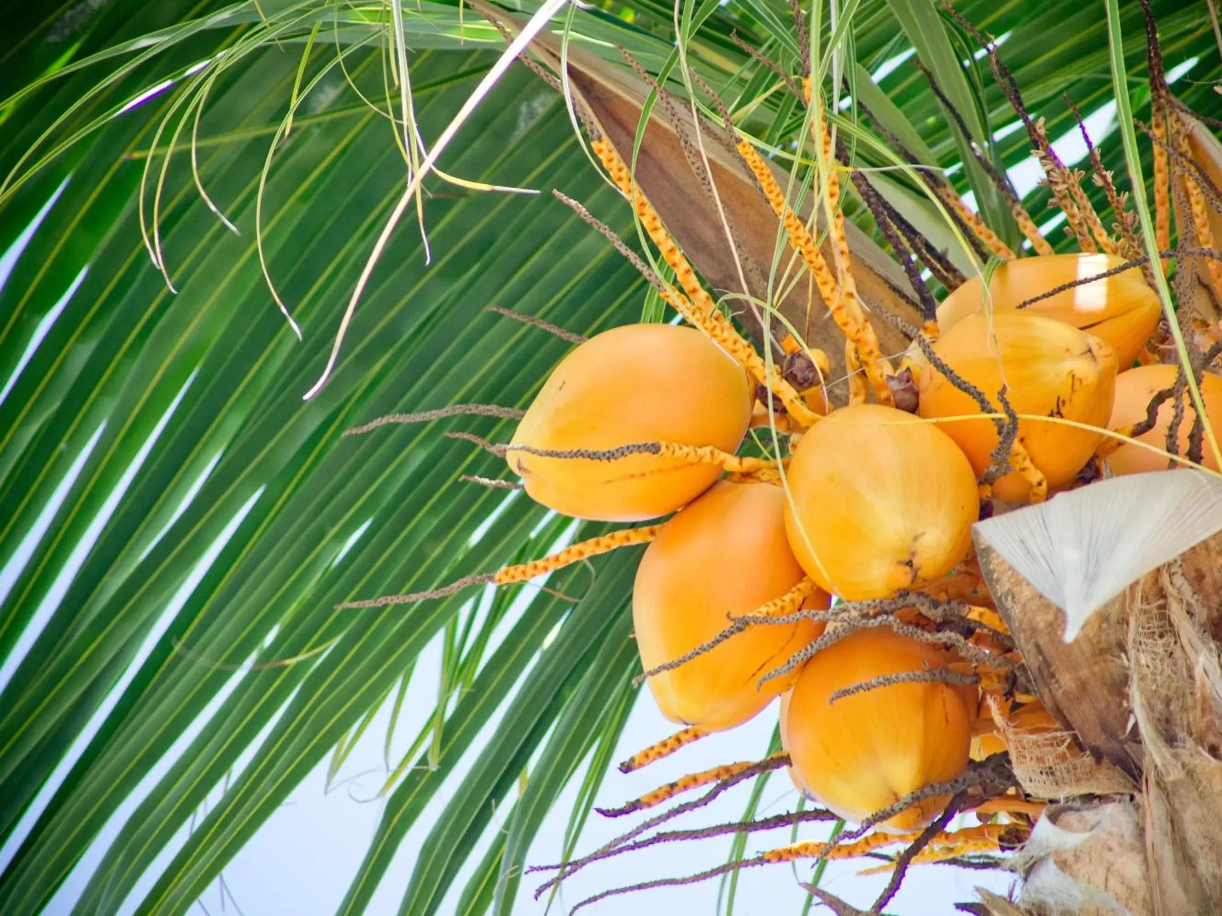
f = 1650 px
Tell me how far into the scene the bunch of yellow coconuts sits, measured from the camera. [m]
1.30

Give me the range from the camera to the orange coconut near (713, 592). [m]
1.39

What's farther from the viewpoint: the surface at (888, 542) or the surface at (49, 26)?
surface at (49, 26)

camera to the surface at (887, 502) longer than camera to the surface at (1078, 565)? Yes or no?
Yes.

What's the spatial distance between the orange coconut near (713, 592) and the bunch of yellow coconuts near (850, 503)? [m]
0.16

